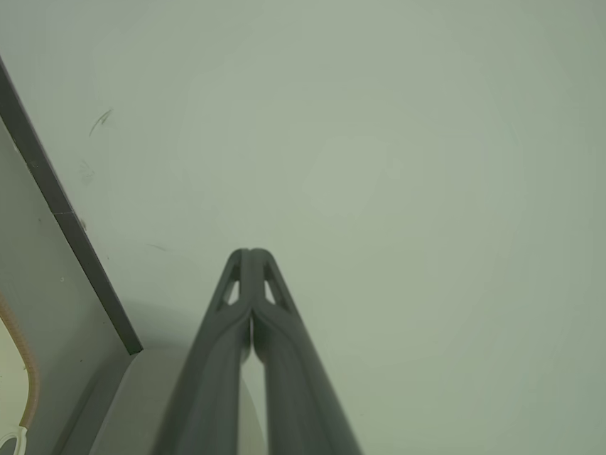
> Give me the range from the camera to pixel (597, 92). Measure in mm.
470mm
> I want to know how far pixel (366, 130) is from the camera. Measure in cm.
52.3cm
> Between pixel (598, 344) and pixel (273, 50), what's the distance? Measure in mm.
833mm
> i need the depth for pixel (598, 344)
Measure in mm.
733mm
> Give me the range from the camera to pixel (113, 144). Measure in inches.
21.5in
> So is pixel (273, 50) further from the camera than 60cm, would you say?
no
